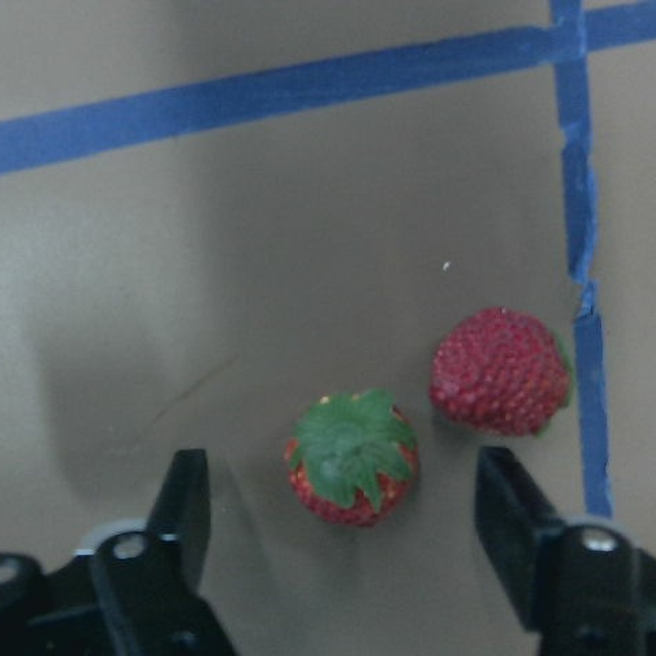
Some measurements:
Query: i wonder if the strawberry at column 351, row 450 is wider than 7 centimetres
Result: Nope.
Query: How far into the scene is the strawberry at column 351, row 450, counting from the camera? Roughly is fine.
Result: 14 centimetres.
